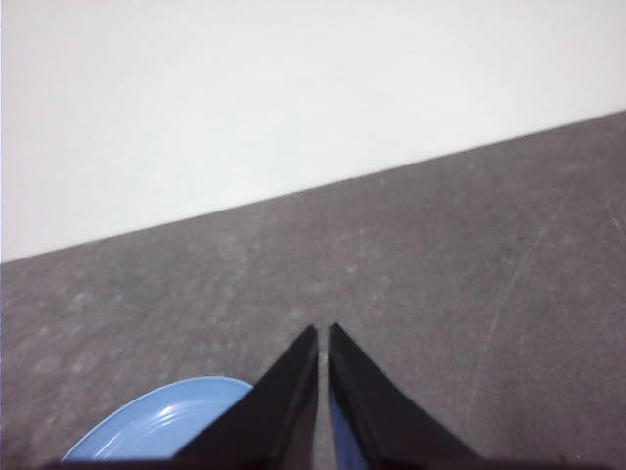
Input: From this vantage point, how far off is point (270, 338)? Round it. Spell it out.
Output: forty-six centimetres
Input: Is it point (408, 453) or the blue plate at (161, 422) that's closer to the camera?
Output: point (408, 453)
Input: What's the straight distance from point (270, 338) over to the blue plate at (161, 422)? Round it. Spell it out.
Output: twelve centimetres
Input: How far does the camera sit from point (301, 403)? Round it. Spell it out.
Output: nine centimetres
Input: how far away is point (556, 384) from the camera in this shot
Round it. Spell it out.
Output: thirty-two centimetres
Input: what is distance of point (160, 365) to the camera
Round it. Spell it out.
Output: forty-seven centimetres
Input: Depth estimate for point (360, 363), please. Round it. Spell it out.
Output: ten centimetres
Input: please estimate depth for point (465, 83)
Round it. Spell it out.
Output: sixty-nine centimetres
